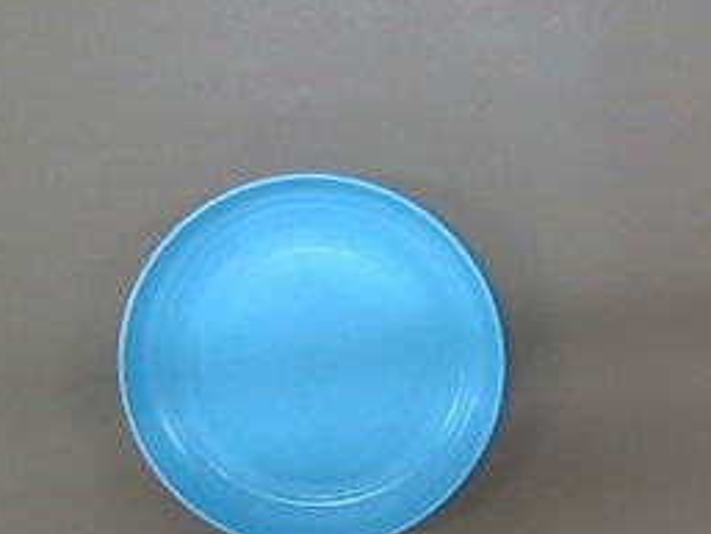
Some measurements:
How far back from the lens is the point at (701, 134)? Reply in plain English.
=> The range from the camera to the point at (701, 134) is 0.552 m.
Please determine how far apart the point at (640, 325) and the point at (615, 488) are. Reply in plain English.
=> distance from the point at (640, 325) to the point at (615, 488) is roughly 0.091 m
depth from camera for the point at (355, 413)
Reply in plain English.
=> The estimated depth of the point at (355, 413) from the camera is 0.579 m.
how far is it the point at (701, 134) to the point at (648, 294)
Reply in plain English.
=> Between the point at (701, 134) and the point at (648, 294), the distance is 0.090 m.
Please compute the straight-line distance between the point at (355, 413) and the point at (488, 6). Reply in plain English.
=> The estimated distance from the point at (488, 6) to the point at (355, 413) is 0.226 m.
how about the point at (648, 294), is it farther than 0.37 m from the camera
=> yes
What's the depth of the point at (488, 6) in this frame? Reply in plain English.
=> The depth of the point at (488, 6) is 0.551 m.
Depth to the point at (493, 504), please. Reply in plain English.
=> The estimated depth of the point at (493, 504) from the camera is 0.585 m.
